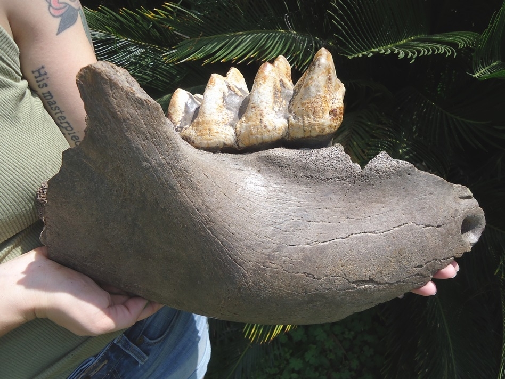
the jaw bone located at (242, 218) distance from lens (cm) = 72.6
real distance the jaw bone located at (242, 218) to point (280, 235) (cm) = 4.3
point (280, 235) depth (from camera) (cm) = 73.4
